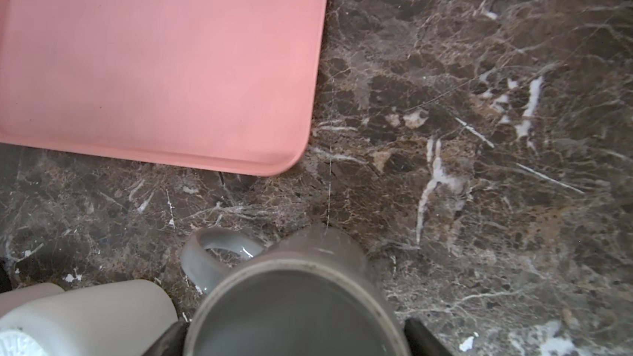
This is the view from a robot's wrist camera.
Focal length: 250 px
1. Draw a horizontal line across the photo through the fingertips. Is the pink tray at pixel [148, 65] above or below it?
above
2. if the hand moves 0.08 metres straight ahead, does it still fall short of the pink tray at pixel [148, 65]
yes
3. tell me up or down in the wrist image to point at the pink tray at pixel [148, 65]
up
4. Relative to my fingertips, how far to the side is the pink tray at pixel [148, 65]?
left by 0.137 metres
